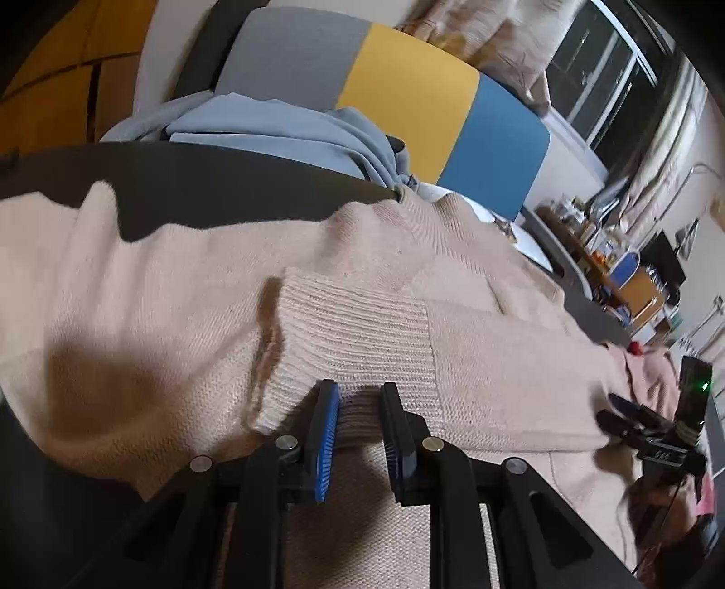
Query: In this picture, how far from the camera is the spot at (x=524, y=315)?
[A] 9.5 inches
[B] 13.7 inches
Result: A
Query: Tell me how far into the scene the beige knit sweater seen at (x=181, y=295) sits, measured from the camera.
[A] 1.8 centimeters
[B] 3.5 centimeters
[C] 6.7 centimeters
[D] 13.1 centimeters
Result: D
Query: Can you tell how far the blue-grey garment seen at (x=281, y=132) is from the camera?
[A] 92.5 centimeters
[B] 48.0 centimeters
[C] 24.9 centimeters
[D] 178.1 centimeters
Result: B
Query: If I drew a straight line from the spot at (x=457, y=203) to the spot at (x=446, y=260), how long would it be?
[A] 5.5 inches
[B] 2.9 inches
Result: A
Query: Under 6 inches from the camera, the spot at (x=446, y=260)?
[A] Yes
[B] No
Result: B
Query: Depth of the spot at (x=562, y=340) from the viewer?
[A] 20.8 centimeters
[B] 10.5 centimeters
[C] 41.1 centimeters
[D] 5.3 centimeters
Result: A
